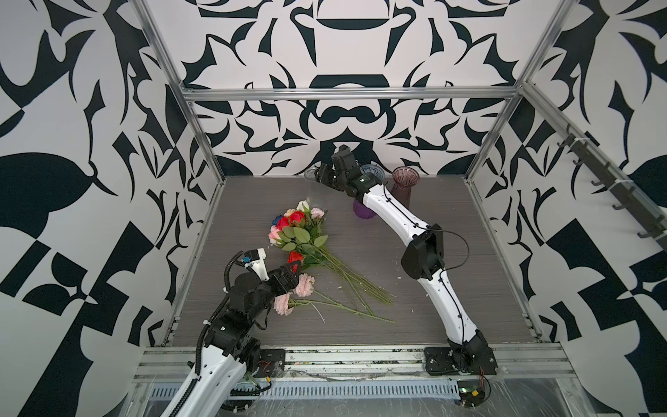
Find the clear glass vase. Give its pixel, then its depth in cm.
(309, 174), 93.4 cm
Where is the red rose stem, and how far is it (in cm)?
(294, 256), 92.8 cm
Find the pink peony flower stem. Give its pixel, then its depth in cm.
(304, 292), 86.3 cm
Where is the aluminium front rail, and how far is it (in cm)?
(153, 365), 77.0 cm
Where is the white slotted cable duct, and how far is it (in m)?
(430, 388), 0.718 m
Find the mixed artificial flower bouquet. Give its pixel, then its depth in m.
(325, 279), 0.918 m
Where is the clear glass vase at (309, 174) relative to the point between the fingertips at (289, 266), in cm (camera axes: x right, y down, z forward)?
4.8, -29.2, 13.4
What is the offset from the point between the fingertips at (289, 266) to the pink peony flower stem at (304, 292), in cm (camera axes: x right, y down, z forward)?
4.1, 10.0, 6.2
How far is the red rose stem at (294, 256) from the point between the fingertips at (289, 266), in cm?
12.8
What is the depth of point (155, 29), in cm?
80.1
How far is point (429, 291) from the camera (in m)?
0.667
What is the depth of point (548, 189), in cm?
83.1
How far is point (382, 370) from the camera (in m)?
0.746
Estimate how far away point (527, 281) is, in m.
0.920
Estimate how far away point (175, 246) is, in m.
0.947
